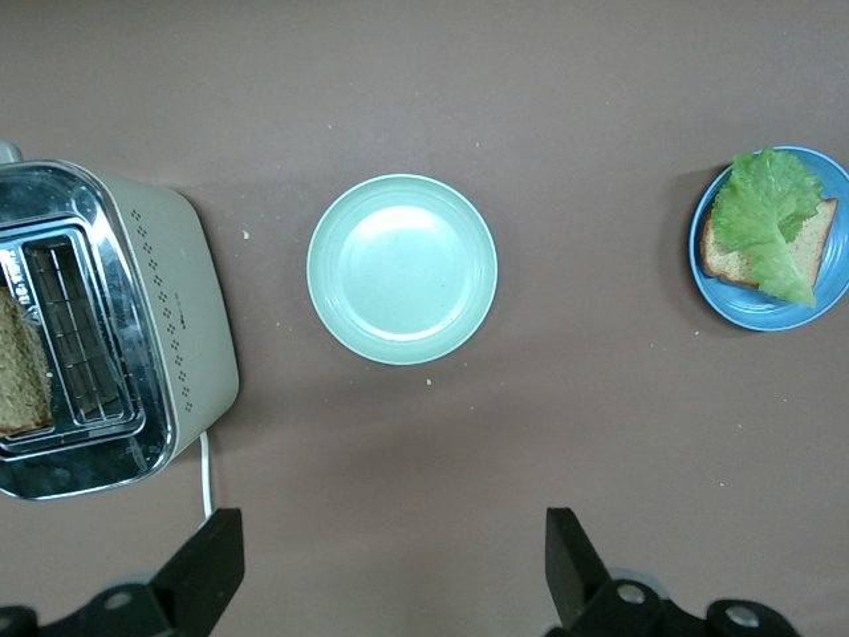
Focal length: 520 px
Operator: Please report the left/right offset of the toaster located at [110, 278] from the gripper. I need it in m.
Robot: 0.221 meters left
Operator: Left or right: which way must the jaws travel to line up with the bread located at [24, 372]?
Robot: left
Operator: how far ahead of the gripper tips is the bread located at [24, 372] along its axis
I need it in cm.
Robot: 21.4 centimeters
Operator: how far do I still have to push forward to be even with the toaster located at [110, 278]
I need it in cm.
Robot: 21.3 centimeters
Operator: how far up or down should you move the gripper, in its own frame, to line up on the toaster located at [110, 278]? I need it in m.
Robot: 0.077 meters up
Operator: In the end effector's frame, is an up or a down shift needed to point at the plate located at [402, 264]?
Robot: up
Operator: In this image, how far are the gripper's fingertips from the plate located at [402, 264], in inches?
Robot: 16.2 inches
